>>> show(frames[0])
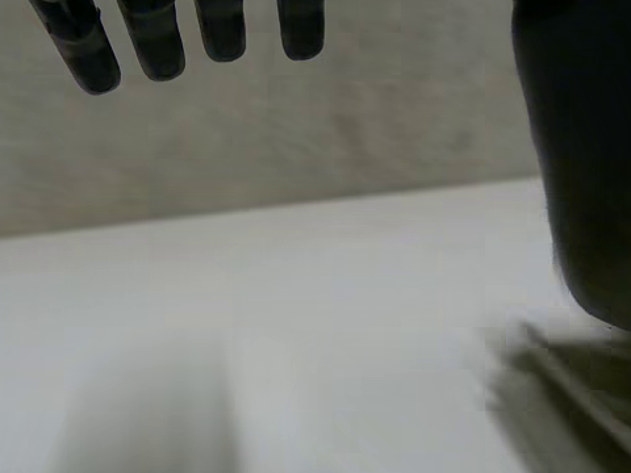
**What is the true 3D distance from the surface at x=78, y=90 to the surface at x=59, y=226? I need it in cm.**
18.0cm.

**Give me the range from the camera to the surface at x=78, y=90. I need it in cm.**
63.0cm.

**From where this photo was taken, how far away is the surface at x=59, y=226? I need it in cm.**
67.7cm.

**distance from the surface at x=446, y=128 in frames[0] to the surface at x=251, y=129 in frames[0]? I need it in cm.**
28.9cm.

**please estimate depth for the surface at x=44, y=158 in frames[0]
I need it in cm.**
64.6cm.

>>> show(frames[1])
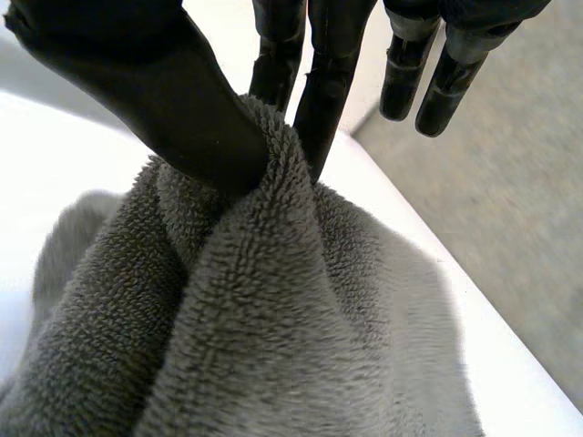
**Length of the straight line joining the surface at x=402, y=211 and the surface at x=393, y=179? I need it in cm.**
13.4cm.

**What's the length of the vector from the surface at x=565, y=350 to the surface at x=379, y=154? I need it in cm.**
53.1cm.

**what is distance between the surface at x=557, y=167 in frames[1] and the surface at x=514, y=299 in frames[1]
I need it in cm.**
23.5cm.

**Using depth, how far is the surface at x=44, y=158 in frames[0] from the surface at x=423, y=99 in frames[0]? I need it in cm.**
51.7cm.

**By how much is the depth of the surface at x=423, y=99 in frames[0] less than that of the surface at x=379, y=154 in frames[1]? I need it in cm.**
14.3cm.

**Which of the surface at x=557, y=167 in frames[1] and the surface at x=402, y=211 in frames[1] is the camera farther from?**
The surface at x=402, y=211 in frames[1].

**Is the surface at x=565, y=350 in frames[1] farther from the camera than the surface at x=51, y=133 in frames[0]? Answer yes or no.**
No.

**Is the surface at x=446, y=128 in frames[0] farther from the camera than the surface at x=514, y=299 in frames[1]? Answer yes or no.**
Yes.

